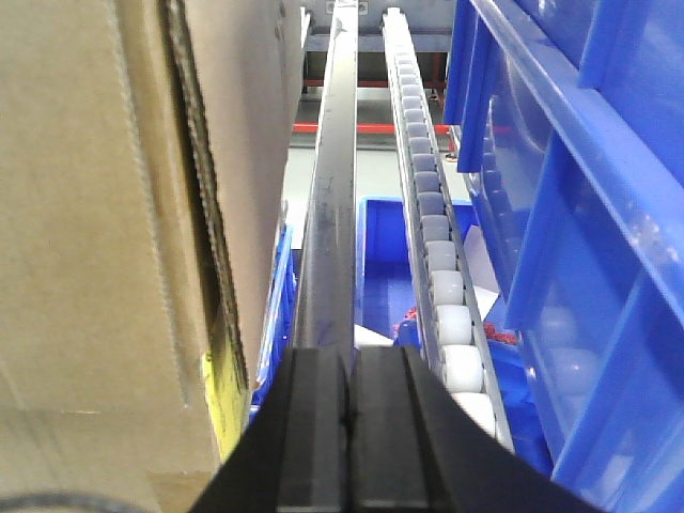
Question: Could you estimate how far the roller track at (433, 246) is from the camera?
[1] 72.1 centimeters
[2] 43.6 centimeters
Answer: [2]

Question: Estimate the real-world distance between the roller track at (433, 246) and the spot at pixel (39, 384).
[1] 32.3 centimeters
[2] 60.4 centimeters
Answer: [1]

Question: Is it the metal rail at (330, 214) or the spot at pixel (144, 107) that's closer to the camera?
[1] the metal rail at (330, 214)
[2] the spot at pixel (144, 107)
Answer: [2]

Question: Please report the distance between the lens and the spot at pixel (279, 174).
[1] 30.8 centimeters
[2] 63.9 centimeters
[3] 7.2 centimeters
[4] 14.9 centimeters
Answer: [1]

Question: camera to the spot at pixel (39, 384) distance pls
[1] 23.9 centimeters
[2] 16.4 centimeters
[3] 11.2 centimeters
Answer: [2]

